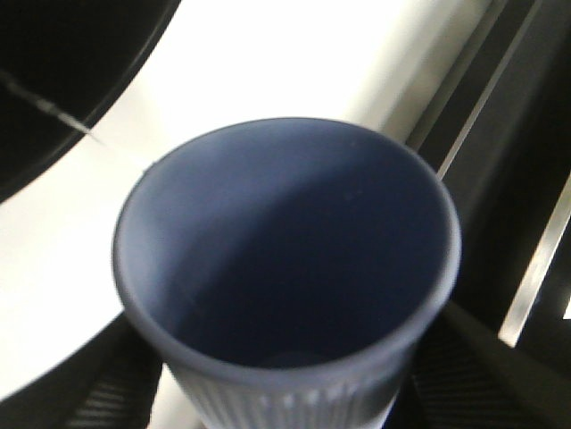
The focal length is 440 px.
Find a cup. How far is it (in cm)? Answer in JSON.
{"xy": [286, 248], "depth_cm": 16.7}
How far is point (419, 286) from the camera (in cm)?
12.5
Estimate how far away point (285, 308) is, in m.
0.177
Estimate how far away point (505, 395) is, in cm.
7.2
